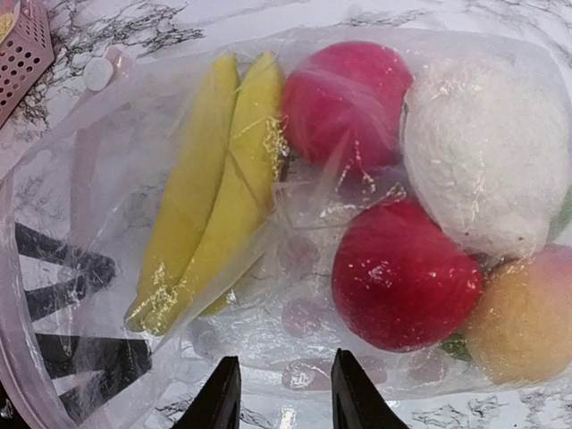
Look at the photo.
The distance from the camera to the spot at x=128, y=39 comes out to two hundred sixty millimetres.
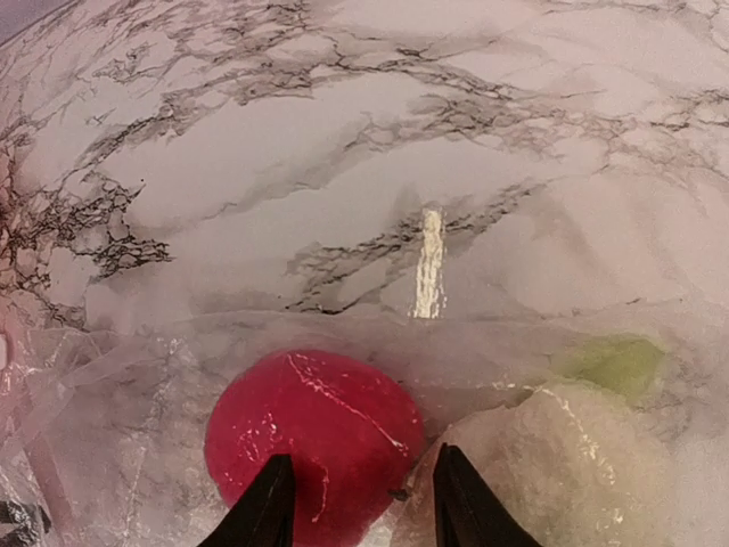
The distance from the camera to the spot at x=183, y=81 comes out to two hundred thirty-two millimetres.
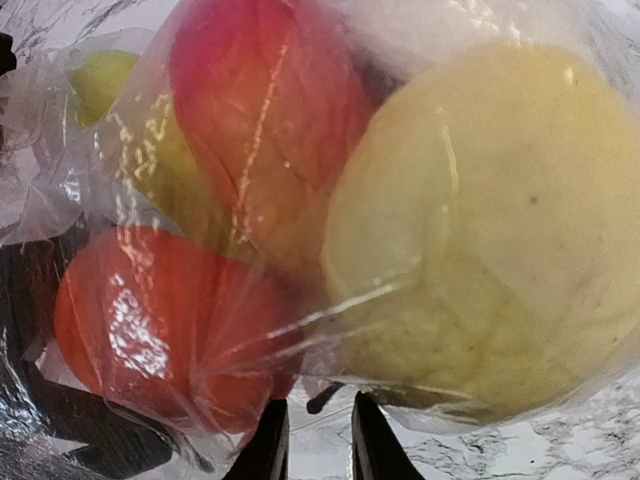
The distance from the camera to the spot at x=518, y=460 comes out to one hundred fifty millimetres.
